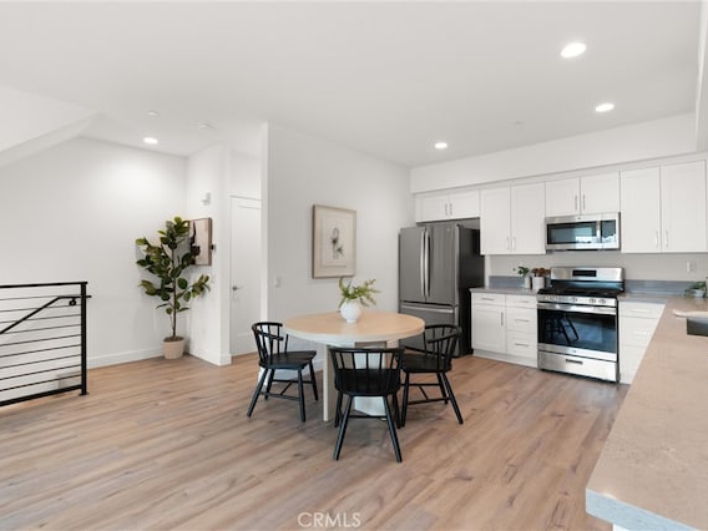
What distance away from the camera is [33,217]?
13.1 feet

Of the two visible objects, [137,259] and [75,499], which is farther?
[137,259]

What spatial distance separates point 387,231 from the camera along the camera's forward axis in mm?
5319

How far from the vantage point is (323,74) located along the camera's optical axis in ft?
9.42

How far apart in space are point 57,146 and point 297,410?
3.93 m

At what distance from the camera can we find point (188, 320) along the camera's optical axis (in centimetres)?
513

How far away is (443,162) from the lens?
5.39m

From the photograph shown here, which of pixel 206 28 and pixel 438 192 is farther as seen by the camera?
pixel 438 192

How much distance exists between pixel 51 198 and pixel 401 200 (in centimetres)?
434

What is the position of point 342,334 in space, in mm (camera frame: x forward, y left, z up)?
(2599, 83, -477)

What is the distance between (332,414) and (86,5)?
10.2ft

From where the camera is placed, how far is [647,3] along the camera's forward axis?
211 cm

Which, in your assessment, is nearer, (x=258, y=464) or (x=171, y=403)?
(x=258, y=464)

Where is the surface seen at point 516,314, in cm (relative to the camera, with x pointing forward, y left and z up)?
(459, -196, -59)

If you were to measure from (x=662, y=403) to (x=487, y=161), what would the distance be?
4399 mm

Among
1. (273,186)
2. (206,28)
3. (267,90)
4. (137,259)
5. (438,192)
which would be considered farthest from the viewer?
(438,192)

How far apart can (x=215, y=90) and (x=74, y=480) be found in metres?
2.94

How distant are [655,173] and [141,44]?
187 inches

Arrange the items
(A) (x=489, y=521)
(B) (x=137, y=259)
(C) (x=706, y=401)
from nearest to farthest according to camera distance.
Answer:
(C) (x=706, y=401)
(A) (x=489, y=521)
(B) (x=137, y=259)

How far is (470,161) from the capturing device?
16.8 feet

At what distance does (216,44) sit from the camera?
2.47 meters

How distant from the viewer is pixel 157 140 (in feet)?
14.6

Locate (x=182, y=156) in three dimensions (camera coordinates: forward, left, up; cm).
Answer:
(518, 238, 151)
